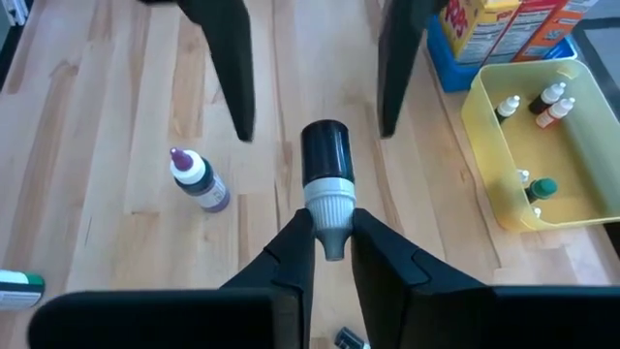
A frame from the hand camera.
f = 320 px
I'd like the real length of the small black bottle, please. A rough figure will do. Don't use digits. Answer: five centimetres
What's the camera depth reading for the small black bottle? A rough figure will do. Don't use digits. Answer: eleven centimetres
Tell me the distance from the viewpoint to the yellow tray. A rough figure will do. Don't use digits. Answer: thirty-nine centimetres
